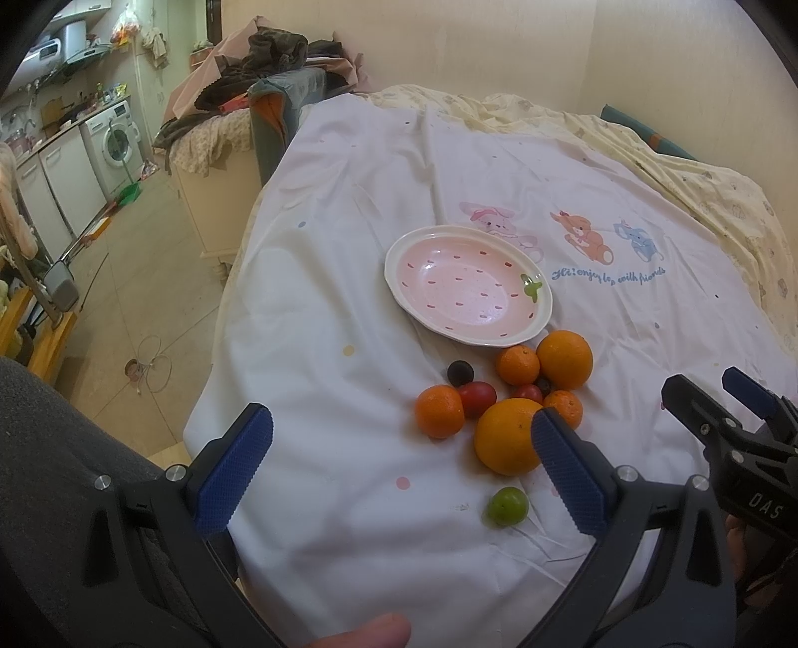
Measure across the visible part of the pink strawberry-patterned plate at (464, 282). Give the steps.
Actual span ≈ 19.8 cm
Edges: (386, 255), (550, 315)
Span in pixels = sqrt((550 - 386)^2 + (315 - 255)^2) = 175 px
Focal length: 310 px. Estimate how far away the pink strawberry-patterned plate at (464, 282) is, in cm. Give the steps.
Depth = focal length * actual span / span in pixels = 310 * 19.8 / 175 = 35.1 cm
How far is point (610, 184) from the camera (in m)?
0.644
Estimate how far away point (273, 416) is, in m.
0.213
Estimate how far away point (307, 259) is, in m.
0.326
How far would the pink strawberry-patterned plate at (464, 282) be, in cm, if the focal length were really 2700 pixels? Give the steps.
Depth = focal length * actual span / span in pixels = 2700 * 19.8 / 175 = 305.5 cm
